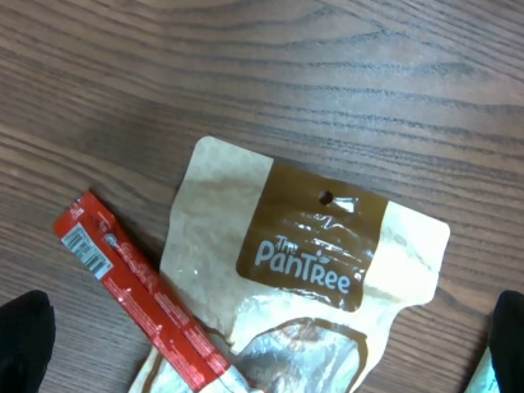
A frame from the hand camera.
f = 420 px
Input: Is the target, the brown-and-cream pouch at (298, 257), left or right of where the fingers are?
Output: Right.
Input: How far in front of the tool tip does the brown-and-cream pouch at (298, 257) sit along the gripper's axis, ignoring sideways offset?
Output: 4.2 inches.
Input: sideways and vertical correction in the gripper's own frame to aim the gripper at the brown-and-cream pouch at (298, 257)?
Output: Right 0.7 inches, down 2.6 inches.
